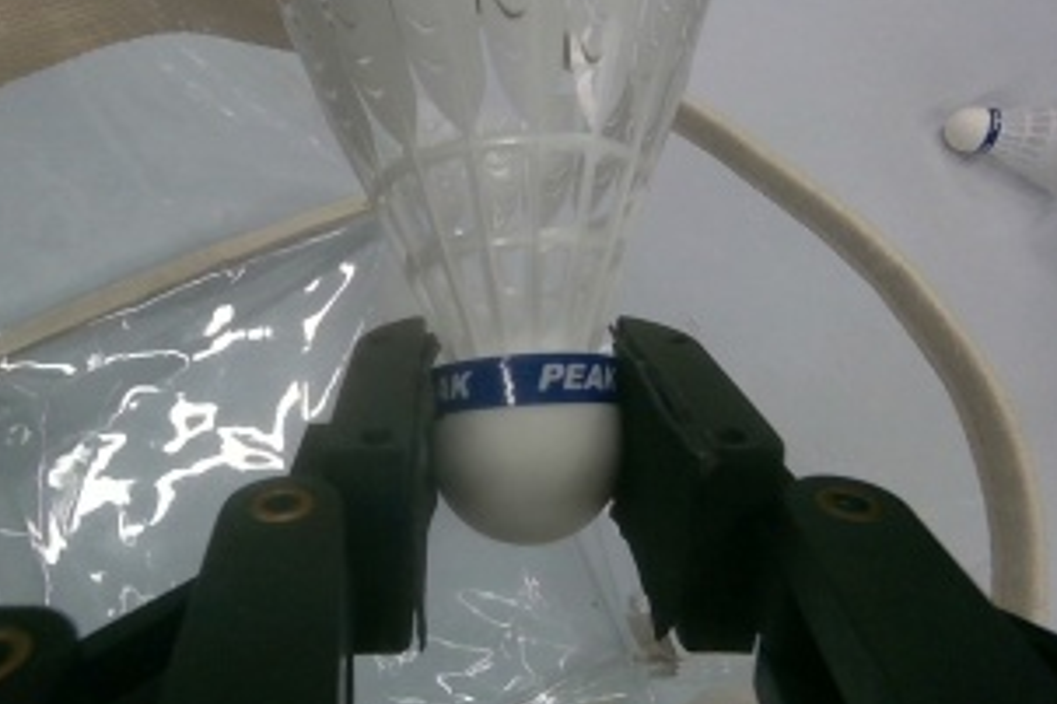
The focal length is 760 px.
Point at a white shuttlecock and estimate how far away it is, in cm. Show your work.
Pixel: (1051, 141)
Edges: (1035, 110), (1045, 186)
Size in the image = √((1045 − 1035)² + (186 − 110)²) = 77 px
True size ≈ 4.5 cm
Depth = focal length × true size / size in the image = 760 × 4.5 / 77 = 44.4 cm
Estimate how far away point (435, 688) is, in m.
0.31
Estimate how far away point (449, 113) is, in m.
0.09
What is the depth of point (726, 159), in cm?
16.2
